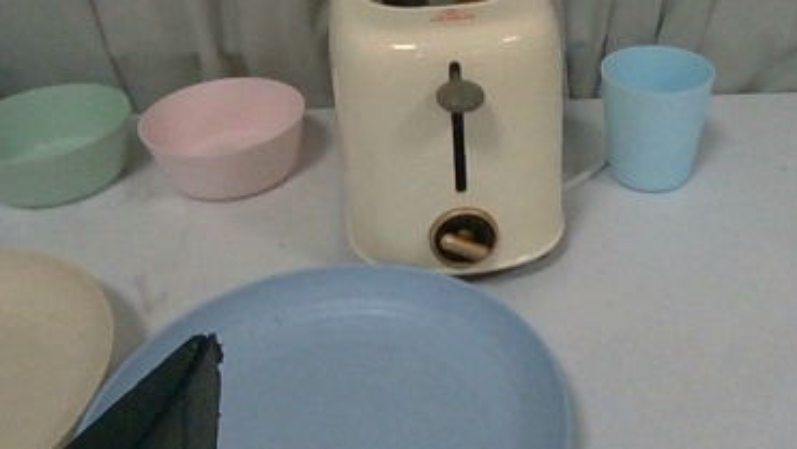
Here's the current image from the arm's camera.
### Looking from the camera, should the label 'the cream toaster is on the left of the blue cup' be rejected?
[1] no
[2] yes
1

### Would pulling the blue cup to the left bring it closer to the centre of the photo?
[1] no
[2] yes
2

